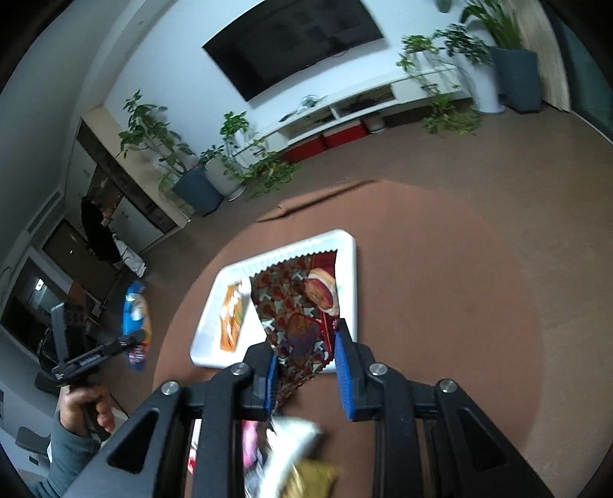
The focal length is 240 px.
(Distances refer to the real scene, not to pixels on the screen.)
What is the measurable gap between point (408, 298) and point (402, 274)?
0.03 metres

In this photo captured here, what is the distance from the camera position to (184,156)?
221.6cm

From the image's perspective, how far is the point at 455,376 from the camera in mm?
160

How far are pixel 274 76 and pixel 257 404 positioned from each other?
97.67 inches

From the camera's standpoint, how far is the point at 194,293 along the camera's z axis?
19.08 inches

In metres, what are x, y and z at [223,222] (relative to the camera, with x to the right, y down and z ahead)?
(-0.829, -0.423, 2.193)

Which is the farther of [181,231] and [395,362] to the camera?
[181,231]

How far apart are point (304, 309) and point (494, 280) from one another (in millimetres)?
215

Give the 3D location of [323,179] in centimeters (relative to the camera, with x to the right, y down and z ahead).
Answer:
(12.9, -66.2, 172.1)

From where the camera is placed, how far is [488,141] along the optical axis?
1.04 m

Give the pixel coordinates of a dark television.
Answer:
(294,39)

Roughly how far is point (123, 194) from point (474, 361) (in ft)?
12.38

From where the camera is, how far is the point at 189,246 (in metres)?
2.30

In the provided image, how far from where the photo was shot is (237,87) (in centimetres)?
175.5

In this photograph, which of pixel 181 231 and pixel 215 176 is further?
pixel 181 231

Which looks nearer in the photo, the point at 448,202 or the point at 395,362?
the point at 395,362

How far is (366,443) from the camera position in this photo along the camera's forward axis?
0.526ft

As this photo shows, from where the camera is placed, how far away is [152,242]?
3211 millimetres
